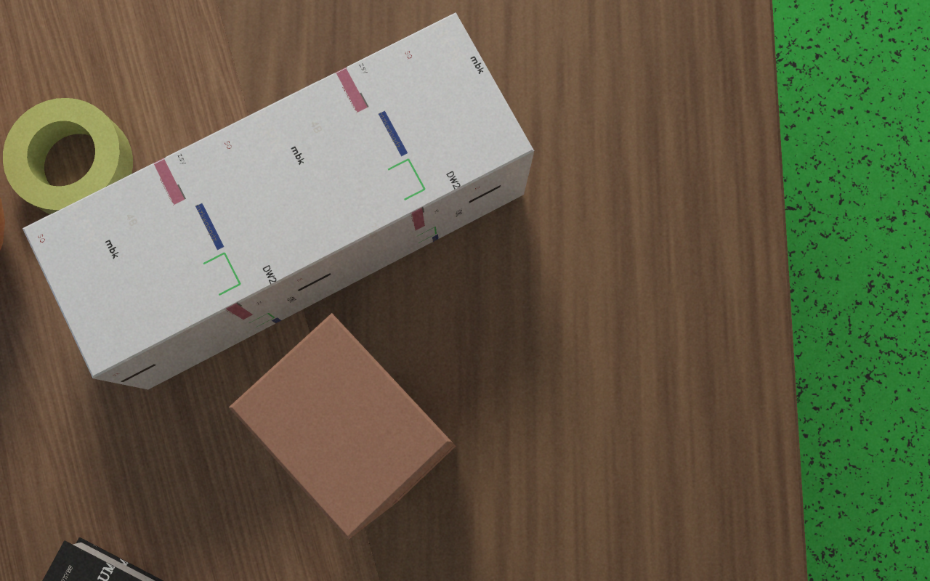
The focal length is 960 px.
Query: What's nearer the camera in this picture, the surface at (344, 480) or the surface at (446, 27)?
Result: The surface at (344, 480)
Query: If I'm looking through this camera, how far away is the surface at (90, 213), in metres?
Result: 0.395 m
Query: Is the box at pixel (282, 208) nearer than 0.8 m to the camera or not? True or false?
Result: True
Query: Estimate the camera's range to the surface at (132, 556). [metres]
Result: 0.441 m
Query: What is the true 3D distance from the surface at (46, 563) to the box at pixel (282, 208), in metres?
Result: 0.202 m
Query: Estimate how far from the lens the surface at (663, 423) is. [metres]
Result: 0.452 m
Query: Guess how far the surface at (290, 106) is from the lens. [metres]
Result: 0.403 m
